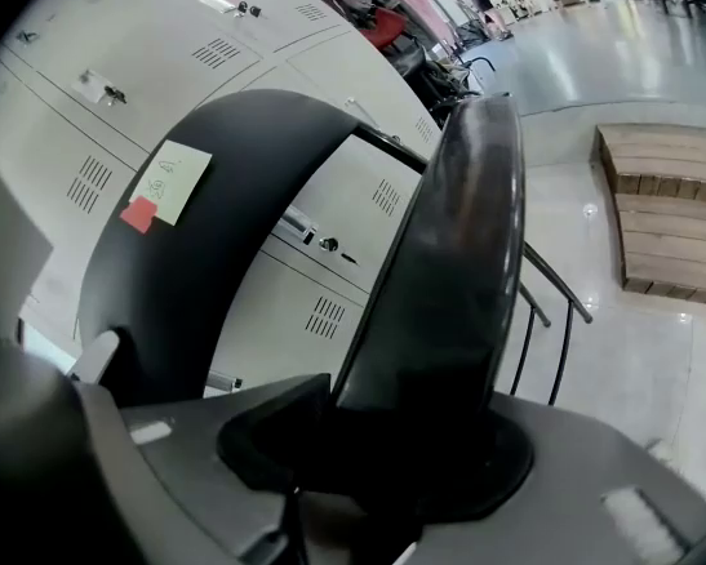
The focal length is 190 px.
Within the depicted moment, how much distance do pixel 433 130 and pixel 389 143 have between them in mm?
439

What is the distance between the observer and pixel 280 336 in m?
0.31

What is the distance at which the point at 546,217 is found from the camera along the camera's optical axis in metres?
0.58

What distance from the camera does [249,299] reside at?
0.28 m

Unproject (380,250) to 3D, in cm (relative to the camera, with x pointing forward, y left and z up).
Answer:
(41.0, -5.7, 6.8)

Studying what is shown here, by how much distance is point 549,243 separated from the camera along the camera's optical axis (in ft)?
1.81

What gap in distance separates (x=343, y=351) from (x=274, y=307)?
16.8 centimetres

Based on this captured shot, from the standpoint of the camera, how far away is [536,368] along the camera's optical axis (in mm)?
506

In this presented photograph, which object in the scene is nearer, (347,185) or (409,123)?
(347,185)

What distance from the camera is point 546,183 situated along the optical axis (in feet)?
1.99

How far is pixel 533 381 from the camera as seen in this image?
494 millimetres

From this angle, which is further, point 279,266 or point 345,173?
point 345,173

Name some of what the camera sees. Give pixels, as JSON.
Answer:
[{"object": "backrest arch", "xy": [216, 151]}]

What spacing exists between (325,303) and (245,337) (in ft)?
0.47

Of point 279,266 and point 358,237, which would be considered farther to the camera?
point 358,237

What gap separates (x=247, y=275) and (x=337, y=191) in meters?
0.21

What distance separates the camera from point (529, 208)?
0.66 m

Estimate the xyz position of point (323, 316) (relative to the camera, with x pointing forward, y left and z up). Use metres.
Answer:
(0.353, 0.055, -0.062)
